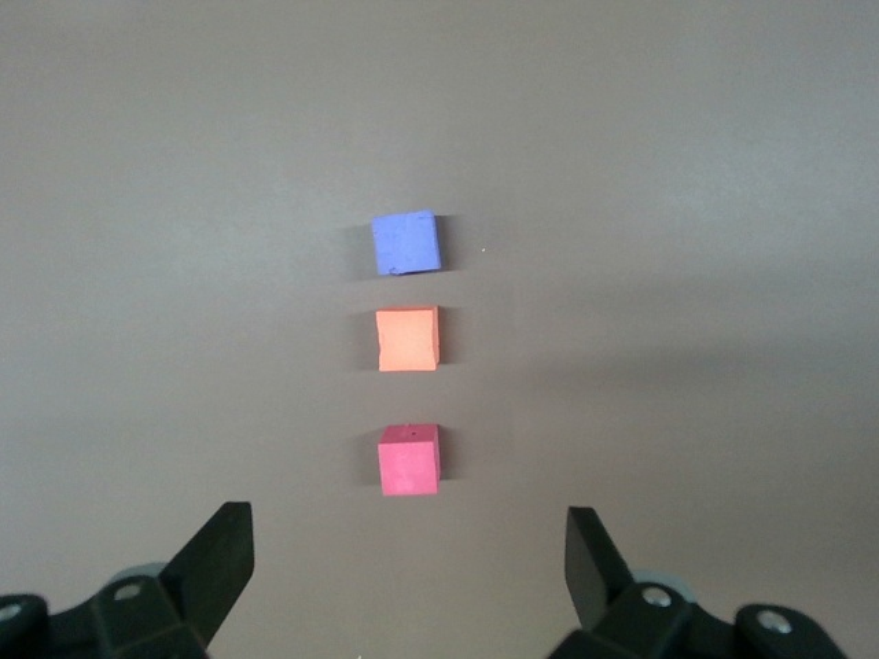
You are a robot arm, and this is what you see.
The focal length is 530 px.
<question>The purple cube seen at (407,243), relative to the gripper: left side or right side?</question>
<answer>left</answer>
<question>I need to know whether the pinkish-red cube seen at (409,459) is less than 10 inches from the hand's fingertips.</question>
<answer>no</answer>
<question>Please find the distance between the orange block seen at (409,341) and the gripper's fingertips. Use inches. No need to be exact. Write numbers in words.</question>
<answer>fifteen inches</answer>
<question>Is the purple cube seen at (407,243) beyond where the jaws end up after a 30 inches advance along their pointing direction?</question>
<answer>no</answer>
